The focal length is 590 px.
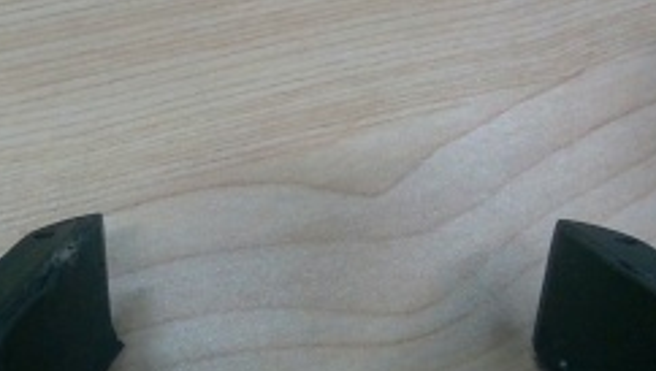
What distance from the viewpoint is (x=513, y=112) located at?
133 millimetres

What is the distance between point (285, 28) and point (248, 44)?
10mm

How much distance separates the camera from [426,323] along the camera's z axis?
0.105 meters

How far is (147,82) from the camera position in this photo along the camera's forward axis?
0.130 meters

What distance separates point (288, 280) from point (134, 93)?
0.056m

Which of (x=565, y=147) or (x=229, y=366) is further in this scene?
(x=565, y=147)

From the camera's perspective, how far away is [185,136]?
122 millimetres

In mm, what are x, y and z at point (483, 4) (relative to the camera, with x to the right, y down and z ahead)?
(37, -44, 151)

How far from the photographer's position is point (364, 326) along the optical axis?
103 millimetres

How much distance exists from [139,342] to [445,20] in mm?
102

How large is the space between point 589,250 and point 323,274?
0.148 feet

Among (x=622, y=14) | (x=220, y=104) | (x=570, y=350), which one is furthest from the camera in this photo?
(x=622, y=14)

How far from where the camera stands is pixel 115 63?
5.20 inches

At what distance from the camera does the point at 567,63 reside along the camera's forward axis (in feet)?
0.465

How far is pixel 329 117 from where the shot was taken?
0.128m

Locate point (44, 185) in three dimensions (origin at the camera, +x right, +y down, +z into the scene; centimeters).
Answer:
(-5.7, 0.0, 11.3)

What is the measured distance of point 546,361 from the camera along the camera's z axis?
101mm

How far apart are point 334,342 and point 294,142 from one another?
44 millimetres

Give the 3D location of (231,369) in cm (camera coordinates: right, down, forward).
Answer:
(-1.6, 3.1, 9.7)

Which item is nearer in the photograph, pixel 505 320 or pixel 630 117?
pixel 505 320

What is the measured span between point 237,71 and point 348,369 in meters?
0.070

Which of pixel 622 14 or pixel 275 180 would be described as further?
pixel 622 14

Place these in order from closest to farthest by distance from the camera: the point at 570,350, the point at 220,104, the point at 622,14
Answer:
1. the point at 570,350
2. the point at 220,104
3. the point at 622,14
